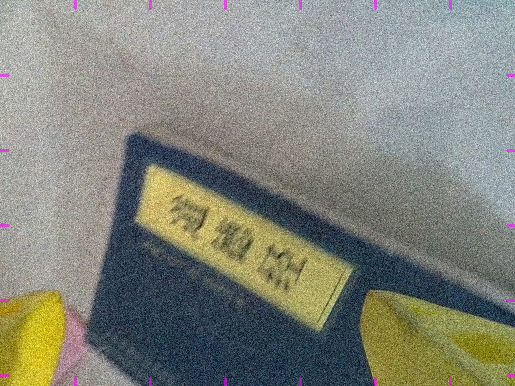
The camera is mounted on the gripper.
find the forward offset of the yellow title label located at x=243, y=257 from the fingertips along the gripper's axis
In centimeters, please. 5.1 centimeters
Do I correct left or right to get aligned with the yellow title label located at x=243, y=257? right
